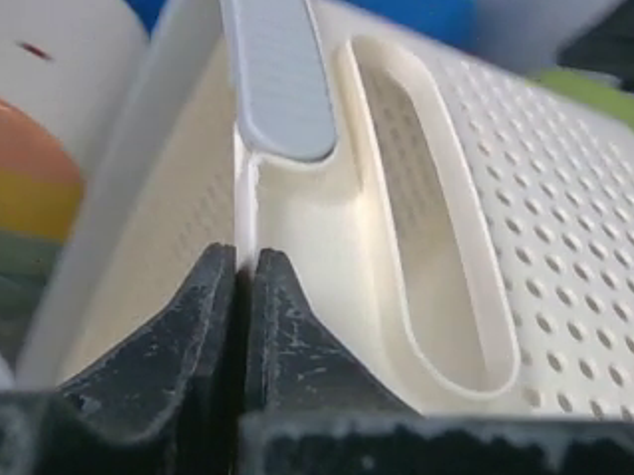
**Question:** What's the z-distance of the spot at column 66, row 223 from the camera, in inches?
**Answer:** 24.4in

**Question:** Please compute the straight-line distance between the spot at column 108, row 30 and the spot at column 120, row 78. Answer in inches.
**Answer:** 1.6in

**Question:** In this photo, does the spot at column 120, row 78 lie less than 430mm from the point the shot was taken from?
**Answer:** No

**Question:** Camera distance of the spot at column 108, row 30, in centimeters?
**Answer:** 62.0cm

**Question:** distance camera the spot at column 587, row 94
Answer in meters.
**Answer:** 0.846m

